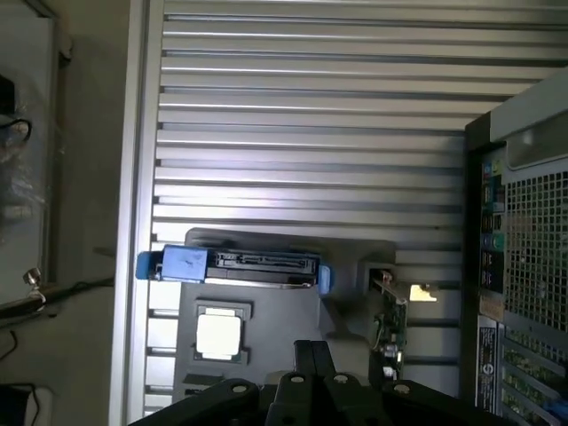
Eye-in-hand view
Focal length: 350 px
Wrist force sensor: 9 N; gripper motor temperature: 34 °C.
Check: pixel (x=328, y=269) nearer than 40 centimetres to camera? Yes
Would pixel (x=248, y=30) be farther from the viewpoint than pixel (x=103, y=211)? No
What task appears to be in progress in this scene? The robot appears to be handling computer components for assembly or disassembly.
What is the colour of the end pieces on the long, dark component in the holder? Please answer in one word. Blue
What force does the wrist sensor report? 9 N
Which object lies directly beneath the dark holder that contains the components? The slatted metal surface
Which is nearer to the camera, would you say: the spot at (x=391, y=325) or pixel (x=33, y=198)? The spot at (x=391, y=325)
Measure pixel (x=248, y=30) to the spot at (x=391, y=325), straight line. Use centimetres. 33.4 centimetres
